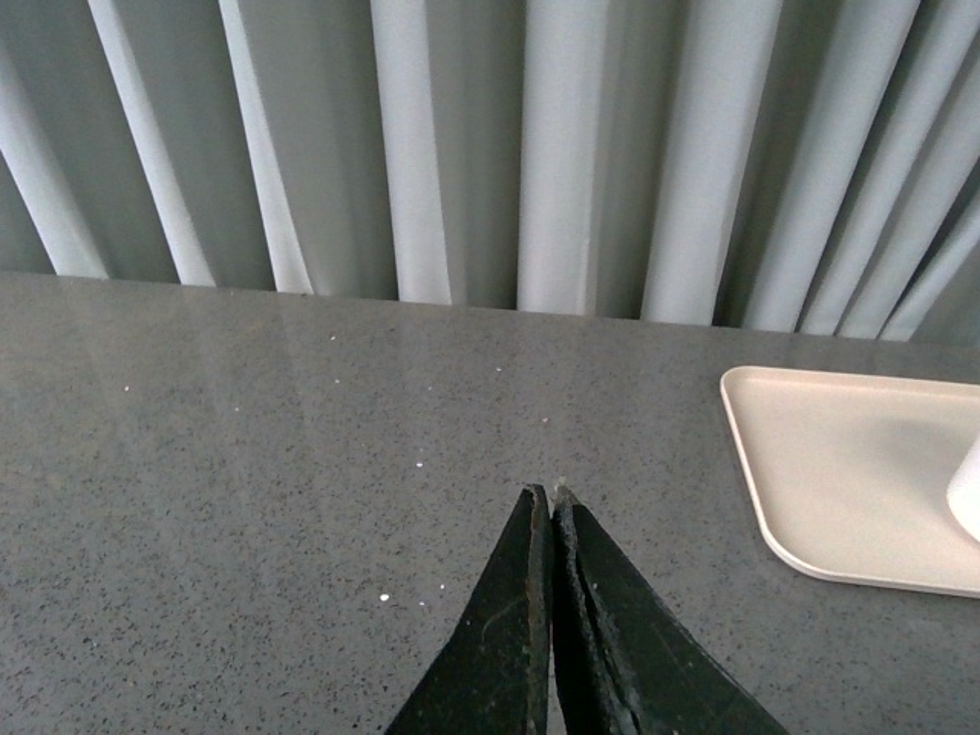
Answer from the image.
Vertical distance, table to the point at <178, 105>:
19.5 cm.
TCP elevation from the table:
21.9 cm.
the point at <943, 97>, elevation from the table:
22.3 cm.
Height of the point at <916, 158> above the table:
17.5 cm.
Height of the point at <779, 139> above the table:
17.9 cm.
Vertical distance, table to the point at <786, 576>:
0.0 cm.
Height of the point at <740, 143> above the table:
18.1 cm.
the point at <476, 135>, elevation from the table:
17.3 cm.
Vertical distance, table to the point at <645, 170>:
14.6 cm.
